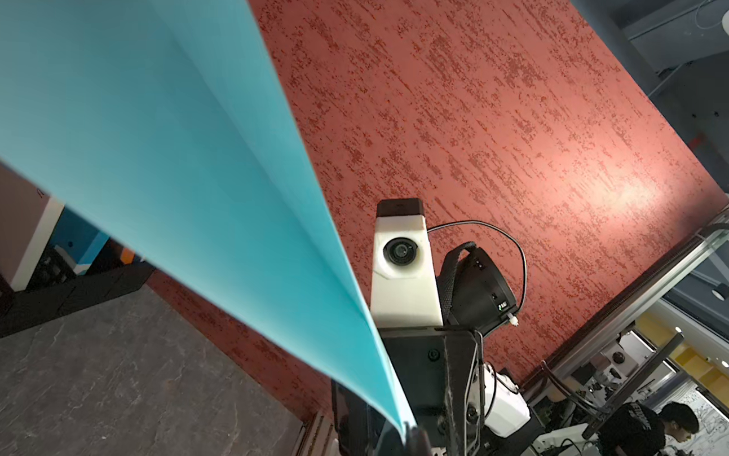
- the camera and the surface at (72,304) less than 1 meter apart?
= Yes.
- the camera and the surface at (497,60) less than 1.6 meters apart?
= Yes.
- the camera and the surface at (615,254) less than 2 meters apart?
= Yes.
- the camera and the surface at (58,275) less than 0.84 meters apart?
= Yes.
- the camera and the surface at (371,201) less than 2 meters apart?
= Yes.
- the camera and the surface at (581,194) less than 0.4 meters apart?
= No.
